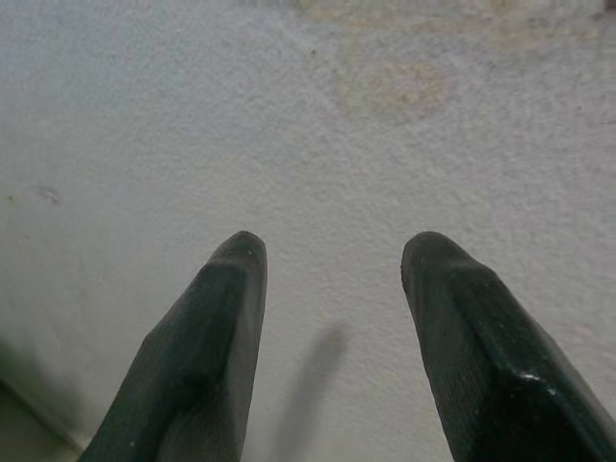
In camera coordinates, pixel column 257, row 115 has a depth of 16.4 cm.
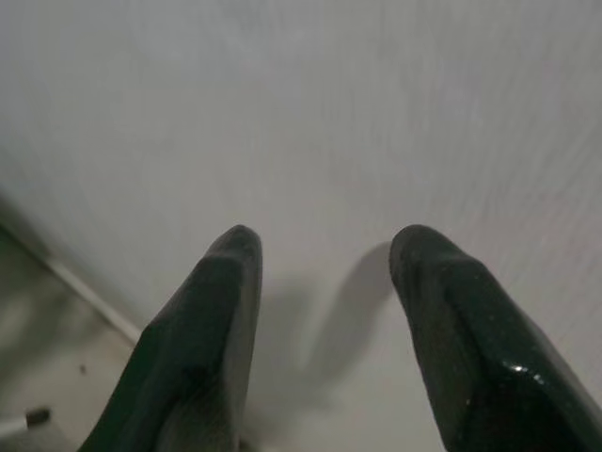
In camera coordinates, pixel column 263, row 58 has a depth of 13.1 cm.
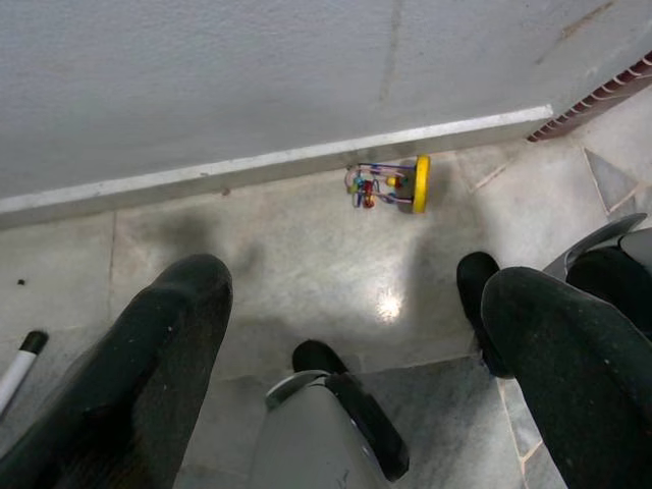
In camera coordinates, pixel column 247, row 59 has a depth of 37.5 cm.
